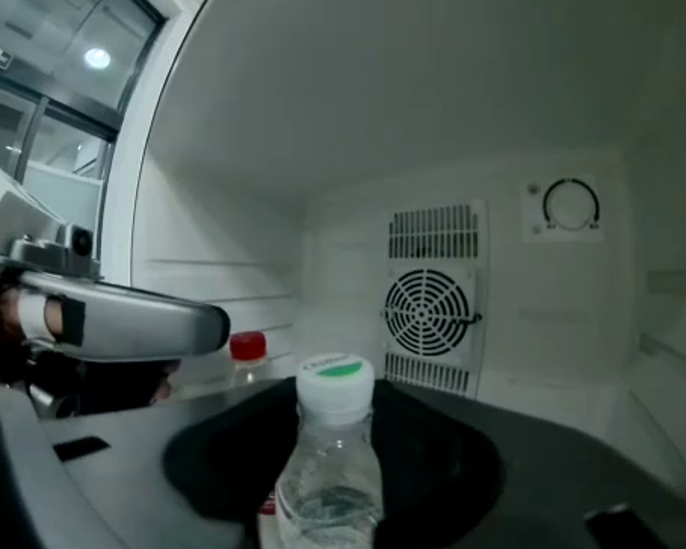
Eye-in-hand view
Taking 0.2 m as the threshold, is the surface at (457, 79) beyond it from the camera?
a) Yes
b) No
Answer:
b) No
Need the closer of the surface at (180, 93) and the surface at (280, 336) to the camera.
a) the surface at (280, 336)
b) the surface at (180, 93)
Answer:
b) the surface at (180, 93)
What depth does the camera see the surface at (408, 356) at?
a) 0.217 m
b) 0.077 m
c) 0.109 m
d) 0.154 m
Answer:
a) 0.217 m
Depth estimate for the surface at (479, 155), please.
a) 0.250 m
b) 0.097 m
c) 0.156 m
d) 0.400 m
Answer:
c) 0.156 m
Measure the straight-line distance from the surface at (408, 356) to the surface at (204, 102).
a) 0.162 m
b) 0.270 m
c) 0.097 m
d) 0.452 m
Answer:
b) 0.270 m
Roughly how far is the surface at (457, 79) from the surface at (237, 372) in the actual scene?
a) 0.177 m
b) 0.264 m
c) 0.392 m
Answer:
b) 0.264 m
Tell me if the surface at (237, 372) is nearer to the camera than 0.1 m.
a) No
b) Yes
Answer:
a) No
